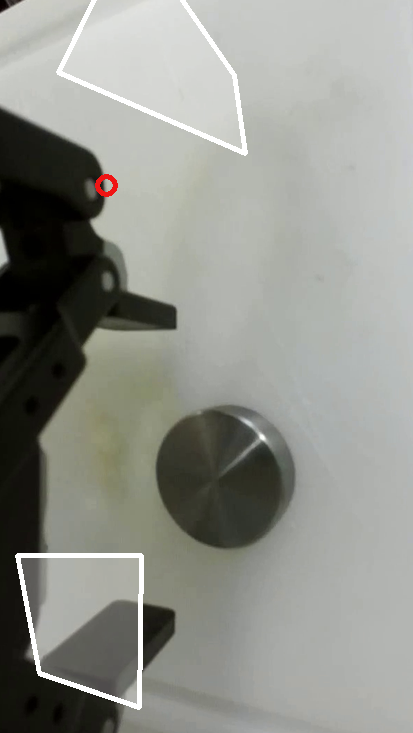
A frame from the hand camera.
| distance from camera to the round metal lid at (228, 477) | 6.5in |
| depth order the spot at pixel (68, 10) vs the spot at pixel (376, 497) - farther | the spot at pixel (68, 10) |
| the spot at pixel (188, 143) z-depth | 6.7in |
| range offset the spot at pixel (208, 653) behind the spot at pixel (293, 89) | 1.1in |
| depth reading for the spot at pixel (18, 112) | 8.0in |
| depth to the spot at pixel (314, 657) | 6.4in |
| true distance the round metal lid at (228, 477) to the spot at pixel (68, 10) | 7.1in |
